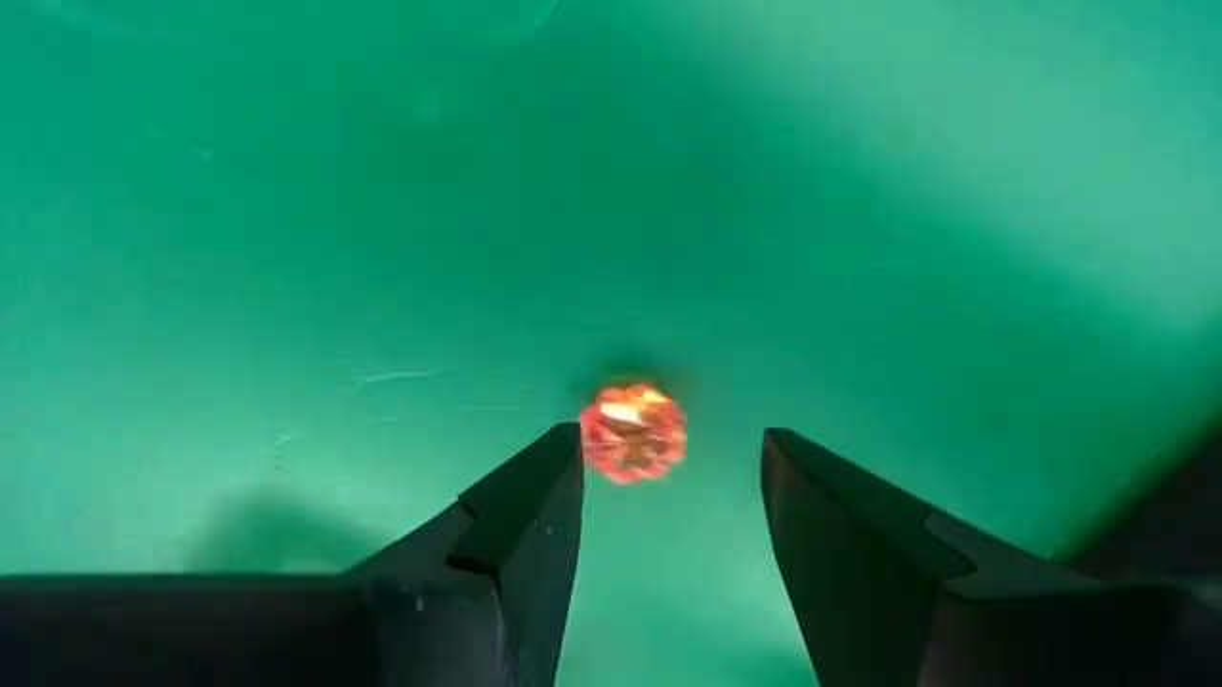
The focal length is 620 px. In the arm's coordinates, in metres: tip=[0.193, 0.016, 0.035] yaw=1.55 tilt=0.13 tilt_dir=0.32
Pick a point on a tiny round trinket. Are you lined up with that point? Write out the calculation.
Tiny round trinket: at (634, 434)
Where the gripper would land: (658, 356)
Gap right in the picture ≈ -0.006 m
Gap up in the picture ≈ -0.018 m
Picture right, in the arm's axes = (cos(yaw), sin(yaw)) = (cos(1.55), sin(1.55)) = (0.021, 1.000)
Picture up, in the arm's axes = (-sin(yaw), cos(yaw)) = (-1.000, 0.021)
Move = gap right * picture right + gap up * picture up = -0.006 * (0.021, 1.000) + (-0.018) * (-1.000, 0.021) = (0.018, -0.006) m
Target = tip + move = (0.193, 0.016) + (0.018, -0.006) = (0.211, 0.010) m
Distance to move = sqrt(0.018^2 + (-0.006)^2) = 0.019 m
Lined up (within 0.02 m)? 0.019 < 0.02, so yes
